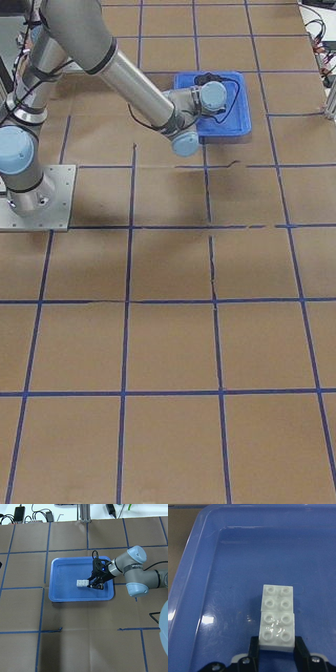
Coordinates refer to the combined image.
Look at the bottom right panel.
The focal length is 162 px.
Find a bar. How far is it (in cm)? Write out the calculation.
Pixel: (277, 615)
Endpoints: (276, 650), (280, 585)
Apparent size = √((280 - 276)² + (650 - 585)²) = 65 px
Real size ≈ 6.5 cm
Distance from the camera = focal length · real size / apparent size = 162 · 6.5 / 65 = 16.2 cm
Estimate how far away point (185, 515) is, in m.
0.278
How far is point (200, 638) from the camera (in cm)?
16.4
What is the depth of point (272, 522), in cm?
25.3
